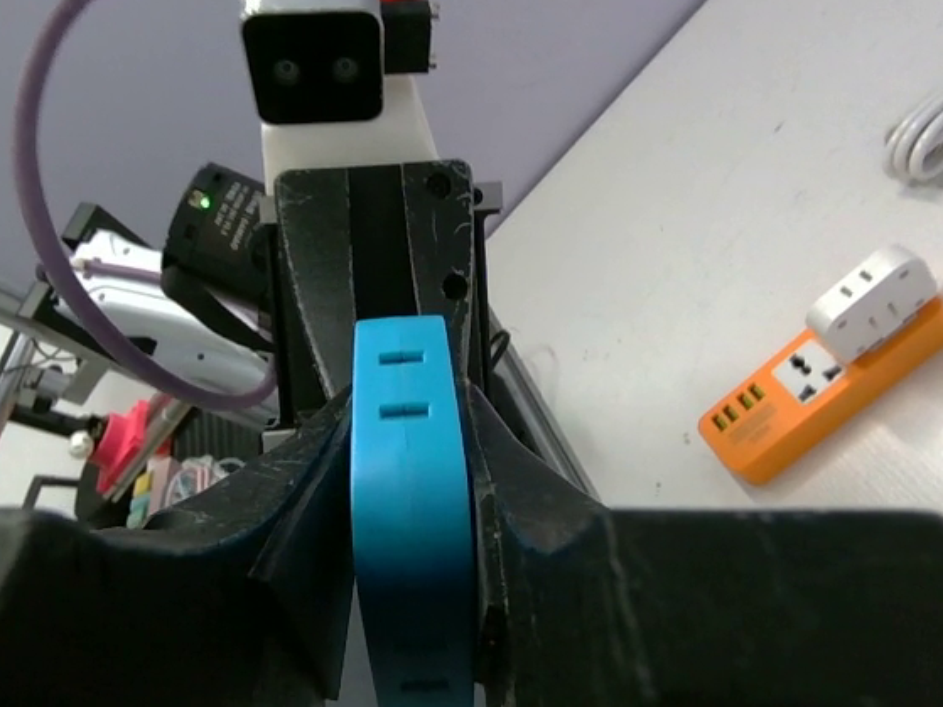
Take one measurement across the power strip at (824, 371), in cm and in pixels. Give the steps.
True size: about 5.6 cm
Opposite edges: (798, 337), (856, 412)
Apparent size = sqrt((856 - 798)^2 + (412 - 337)^2) = 95 px
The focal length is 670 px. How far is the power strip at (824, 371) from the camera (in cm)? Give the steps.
Distance from the camera = focal length * true size / apparent size = 670 * 5.6 / 95 = 39.5 cm
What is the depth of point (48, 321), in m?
0.466
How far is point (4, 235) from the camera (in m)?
0.659
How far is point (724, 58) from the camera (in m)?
0.656
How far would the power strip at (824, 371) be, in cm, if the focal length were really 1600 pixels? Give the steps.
Distance from the camera = focal length * true size / apparent size = 1600 * 5.6 / 95 = 94.3 cm
